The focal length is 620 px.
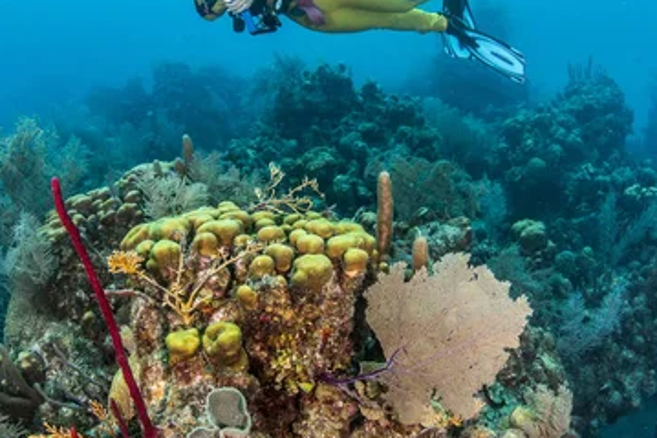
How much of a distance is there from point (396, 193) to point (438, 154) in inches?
138

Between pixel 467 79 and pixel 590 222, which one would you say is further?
pixel 467 79

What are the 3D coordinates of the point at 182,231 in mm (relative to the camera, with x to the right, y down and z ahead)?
(-774, 67, 3243)

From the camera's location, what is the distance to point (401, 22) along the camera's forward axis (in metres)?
8.49

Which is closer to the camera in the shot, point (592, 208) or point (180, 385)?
point (180, 385)

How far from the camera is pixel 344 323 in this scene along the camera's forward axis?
3.33m

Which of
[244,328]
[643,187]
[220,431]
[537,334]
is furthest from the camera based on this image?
[643,187]

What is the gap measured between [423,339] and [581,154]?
1121 centimetres

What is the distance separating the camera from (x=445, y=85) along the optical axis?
23.8m

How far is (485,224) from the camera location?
9234 millimetres

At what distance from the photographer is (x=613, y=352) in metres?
7.29

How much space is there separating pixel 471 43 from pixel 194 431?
746 centimetres

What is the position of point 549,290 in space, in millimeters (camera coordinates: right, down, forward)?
(2464, 797, 7258)

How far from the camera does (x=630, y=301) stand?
812 cm

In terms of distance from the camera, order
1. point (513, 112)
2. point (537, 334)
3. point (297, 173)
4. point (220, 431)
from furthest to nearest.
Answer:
point (513, 112) > point (297, 173) > point (537, 334) > point (220, 431)

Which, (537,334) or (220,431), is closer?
(220,431)

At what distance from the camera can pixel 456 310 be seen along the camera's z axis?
329 centimetres

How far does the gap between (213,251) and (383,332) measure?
992mm

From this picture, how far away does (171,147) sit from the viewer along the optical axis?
1557cm

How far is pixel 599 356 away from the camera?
24.0 feet

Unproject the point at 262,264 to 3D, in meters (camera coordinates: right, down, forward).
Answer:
(-0.32, 0.22, 3.04)

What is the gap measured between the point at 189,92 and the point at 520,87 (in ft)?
41.1

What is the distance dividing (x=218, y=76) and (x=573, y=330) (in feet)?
72.3
